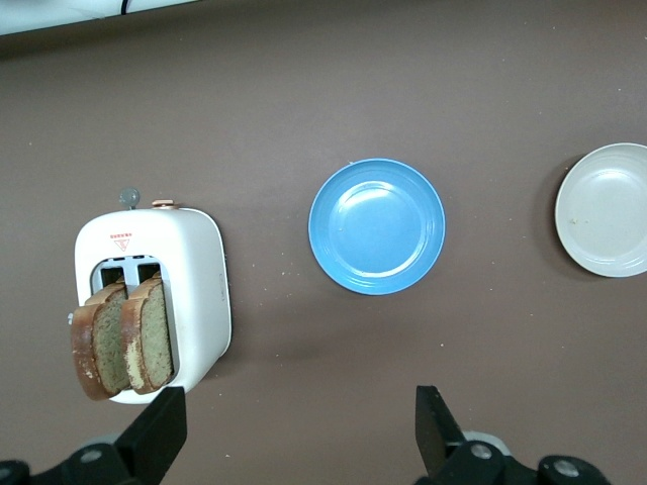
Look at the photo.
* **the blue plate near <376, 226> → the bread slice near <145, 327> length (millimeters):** 343
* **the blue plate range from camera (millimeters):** 585
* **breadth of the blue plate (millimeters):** 197
